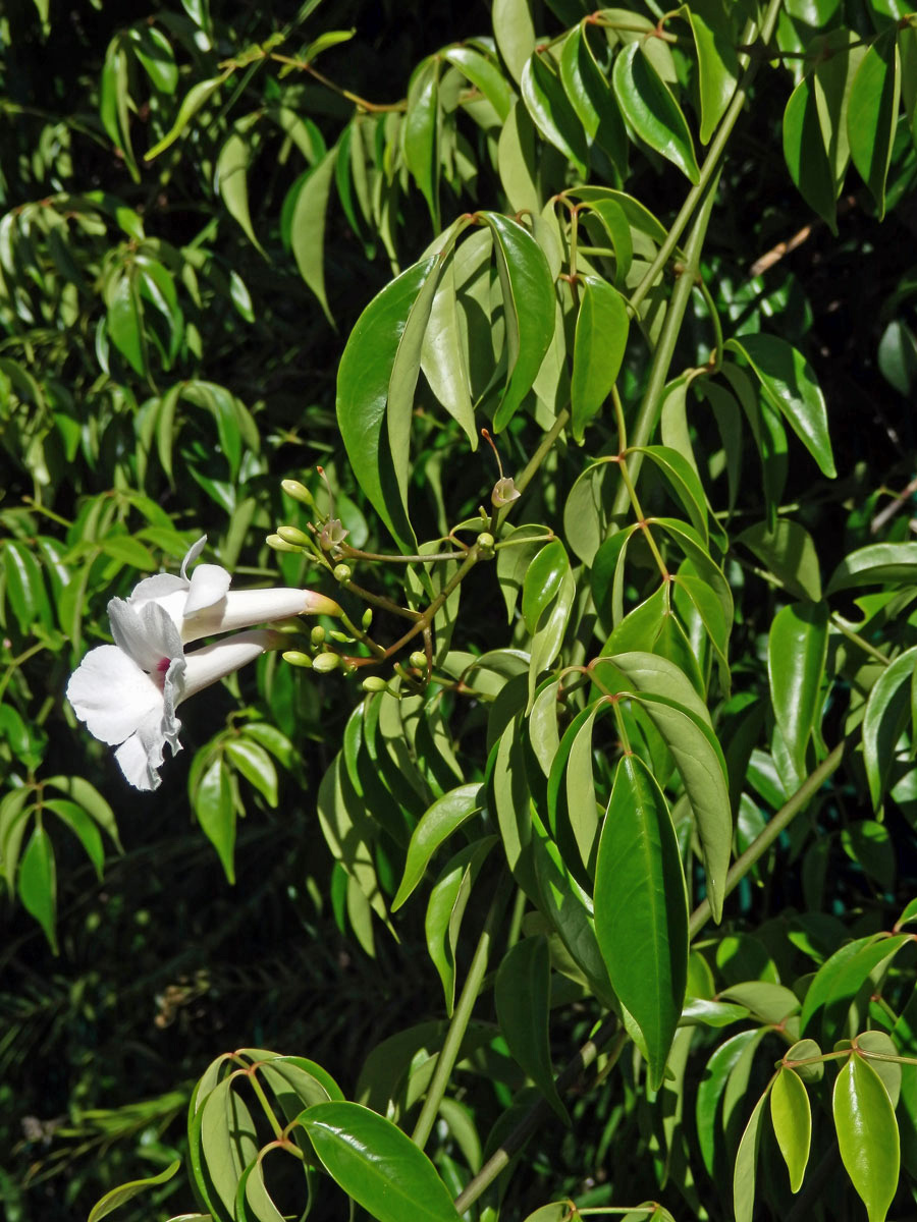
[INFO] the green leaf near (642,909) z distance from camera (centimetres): 28
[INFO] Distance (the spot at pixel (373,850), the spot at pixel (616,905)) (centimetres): 12
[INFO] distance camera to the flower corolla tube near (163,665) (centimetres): 32
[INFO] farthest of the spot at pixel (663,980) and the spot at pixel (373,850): spot at pixel (373,850)
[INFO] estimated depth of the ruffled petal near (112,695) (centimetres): 32
